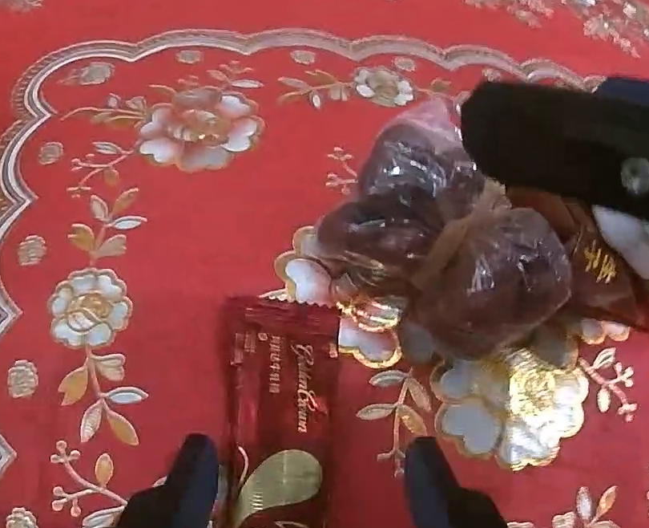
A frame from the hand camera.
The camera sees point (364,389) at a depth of 5.6 in.
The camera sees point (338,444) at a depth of 5.3 in.
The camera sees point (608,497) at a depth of 5.5 in.
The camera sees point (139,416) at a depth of 5.0 in.
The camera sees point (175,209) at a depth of 6.4 in.
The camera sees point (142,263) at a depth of 5.9 in.
